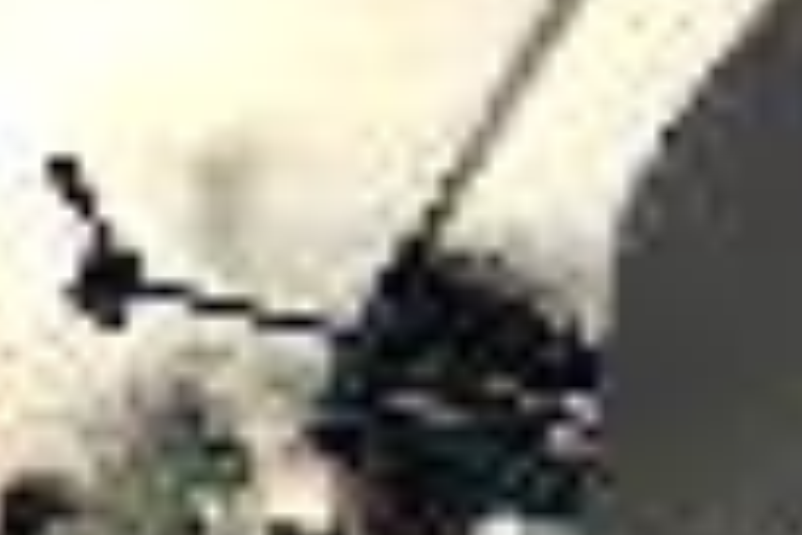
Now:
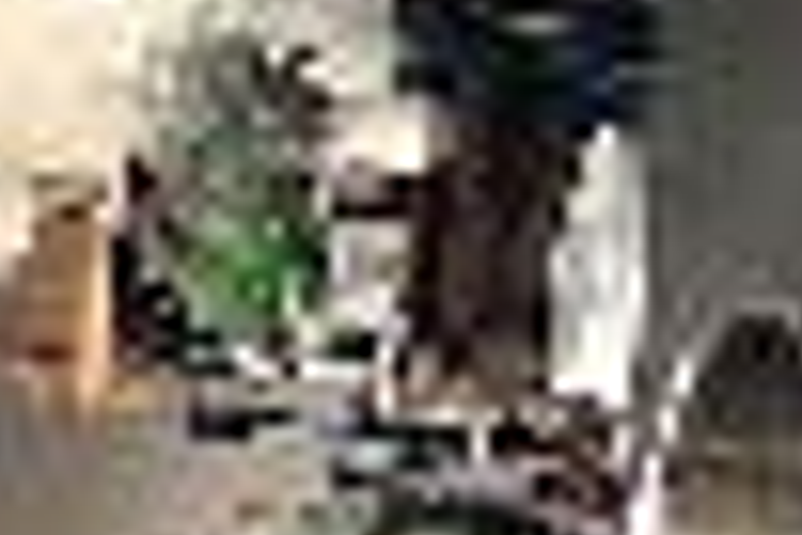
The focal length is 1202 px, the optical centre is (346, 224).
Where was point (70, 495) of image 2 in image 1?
out of view
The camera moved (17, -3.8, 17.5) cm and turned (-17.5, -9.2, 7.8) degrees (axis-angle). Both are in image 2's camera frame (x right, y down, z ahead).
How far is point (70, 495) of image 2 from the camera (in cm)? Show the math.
In image 1: out of view, so can't triangulate
Depth by eye ≈ 664.4 cm
